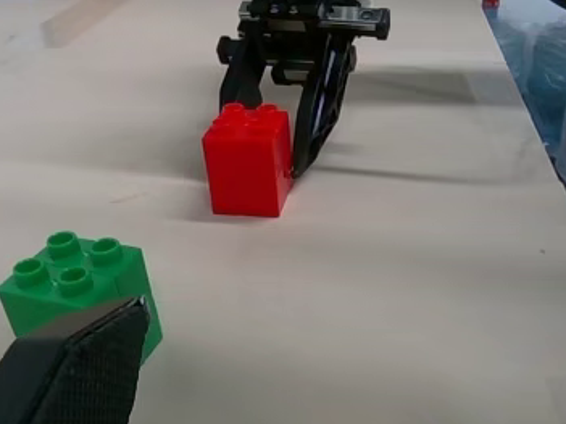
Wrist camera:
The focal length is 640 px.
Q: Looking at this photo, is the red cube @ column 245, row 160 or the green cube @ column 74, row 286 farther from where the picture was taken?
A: the red cube
